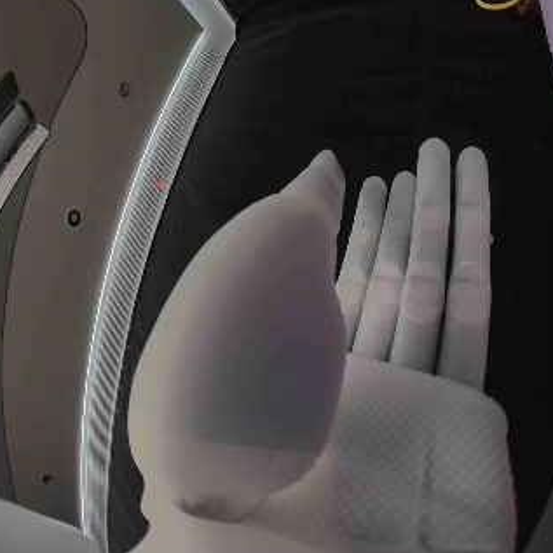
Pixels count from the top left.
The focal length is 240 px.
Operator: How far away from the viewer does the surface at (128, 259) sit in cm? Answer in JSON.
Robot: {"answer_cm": 122.5}
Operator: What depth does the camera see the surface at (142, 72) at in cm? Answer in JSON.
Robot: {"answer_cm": 97.8}
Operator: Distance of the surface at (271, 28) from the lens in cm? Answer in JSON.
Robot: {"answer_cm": 107.6}
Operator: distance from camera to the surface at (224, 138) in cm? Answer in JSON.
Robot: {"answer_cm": 108.8}
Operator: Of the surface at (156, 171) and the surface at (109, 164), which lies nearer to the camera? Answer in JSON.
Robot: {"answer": "surface at (109, 164)"}
